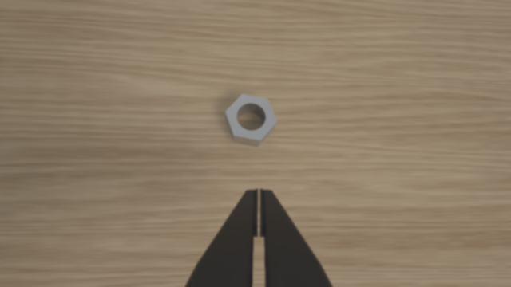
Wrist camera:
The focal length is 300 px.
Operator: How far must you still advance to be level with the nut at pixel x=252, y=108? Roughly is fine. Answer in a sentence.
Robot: Looking down the gripper's axis, the fingertips are behind the nut at pixel x=252, y=108 by 11 cm.
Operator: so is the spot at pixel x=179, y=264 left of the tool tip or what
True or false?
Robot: true
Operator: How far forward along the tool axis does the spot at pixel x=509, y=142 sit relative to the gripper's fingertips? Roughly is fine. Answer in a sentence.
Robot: The remaining forward travel before the fingers are even with the spot at pixel x=509, y=142 is 12 cm.
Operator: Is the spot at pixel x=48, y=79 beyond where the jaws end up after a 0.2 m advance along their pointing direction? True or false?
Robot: false
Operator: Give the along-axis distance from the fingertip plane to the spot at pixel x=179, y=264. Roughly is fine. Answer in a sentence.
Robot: Along the gripper's pointing direction, the spot at pixel x=179, y=264 lies ahead of the fingertips by 3 cm.
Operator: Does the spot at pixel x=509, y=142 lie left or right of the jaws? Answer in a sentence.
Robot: To grasp the spot at pixel x=509, y=142, the jaws have to slide right.
